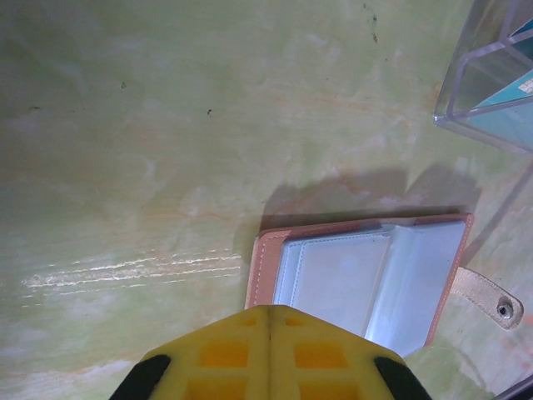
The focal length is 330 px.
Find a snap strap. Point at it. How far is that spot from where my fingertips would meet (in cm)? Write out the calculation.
Where the fingertips would meet: pixel (270, 302), depth ≈ 9.5 cm
Snap strap: pixel (491, 301), depth ≈ 21.1 cm
Ahead = object depth - fingertip depth = 21.1 - 9.5 = 11.6 cm
Right of the fingertips ≈ 14.6 cm
Down from the fingertips ≈ 3.6 cm
Straight-line distance = √(ahead² + right² + down²) = √(11.6² + 14.6² + 3.6²) = 19.0 cm
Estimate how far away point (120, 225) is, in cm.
11.3
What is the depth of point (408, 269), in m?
0.184
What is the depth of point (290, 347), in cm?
6.8
